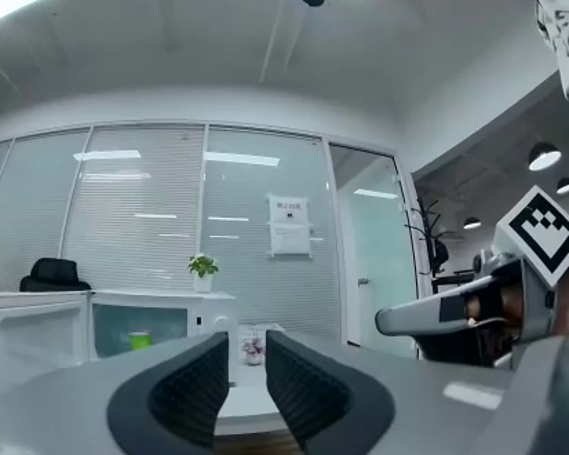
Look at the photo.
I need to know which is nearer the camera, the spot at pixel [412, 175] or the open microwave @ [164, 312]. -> The open microwave @ [164, 312], I think.
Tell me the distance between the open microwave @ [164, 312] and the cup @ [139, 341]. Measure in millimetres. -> My estimate is 113mm.
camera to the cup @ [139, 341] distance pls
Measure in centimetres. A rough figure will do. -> It's roughly 45cm from the lens.
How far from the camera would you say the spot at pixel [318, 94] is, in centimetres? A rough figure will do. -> It's 216cm away.
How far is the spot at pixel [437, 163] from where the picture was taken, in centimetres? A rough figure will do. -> About 201cm from the camera.
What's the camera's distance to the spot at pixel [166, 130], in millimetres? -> 1513mm.
